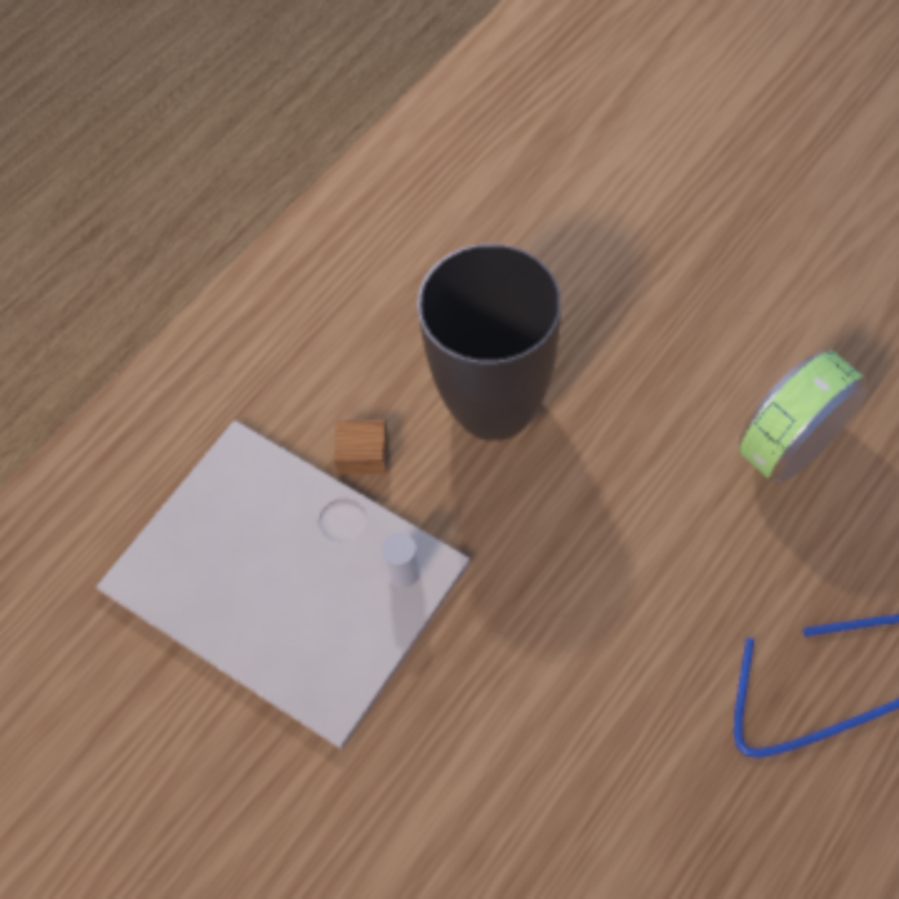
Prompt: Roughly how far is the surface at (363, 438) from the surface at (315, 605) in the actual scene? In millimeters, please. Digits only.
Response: 111

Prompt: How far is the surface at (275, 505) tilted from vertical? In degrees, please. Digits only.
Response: 90

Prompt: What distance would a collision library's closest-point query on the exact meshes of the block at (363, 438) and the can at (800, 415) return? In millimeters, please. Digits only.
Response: 223

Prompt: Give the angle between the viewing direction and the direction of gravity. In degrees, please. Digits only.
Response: 27

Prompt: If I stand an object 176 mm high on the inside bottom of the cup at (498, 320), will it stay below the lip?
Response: nope

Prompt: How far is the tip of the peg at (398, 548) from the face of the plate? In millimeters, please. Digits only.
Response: 39

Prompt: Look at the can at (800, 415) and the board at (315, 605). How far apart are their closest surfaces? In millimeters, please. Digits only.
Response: 181

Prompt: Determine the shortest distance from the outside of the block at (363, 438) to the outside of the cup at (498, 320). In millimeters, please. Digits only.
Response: 40

